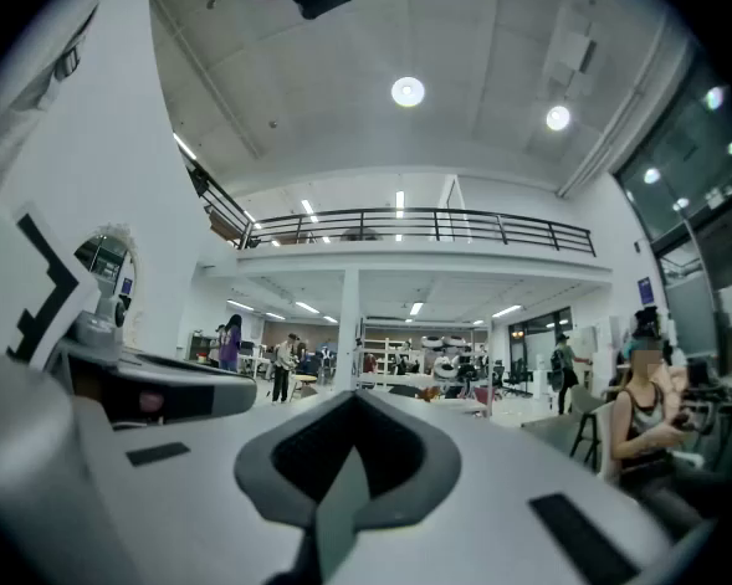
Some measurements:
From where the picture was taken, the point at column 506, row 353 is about 16.1 ft away.
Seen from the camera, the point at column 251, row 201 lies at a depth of 15.5 ft.
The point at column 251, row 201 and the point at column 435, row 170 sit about 16.9 ft from each other.
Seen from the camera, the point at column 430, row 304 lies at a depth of 15.4 ft.
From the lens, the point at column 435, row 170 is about 12.4 ft away.
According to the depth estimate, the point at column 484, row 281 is 10.5 ft from the camera.
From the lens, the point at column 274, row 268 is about 10.7 ft away.
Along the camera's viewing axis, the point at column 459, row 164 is 11.8 ft out.
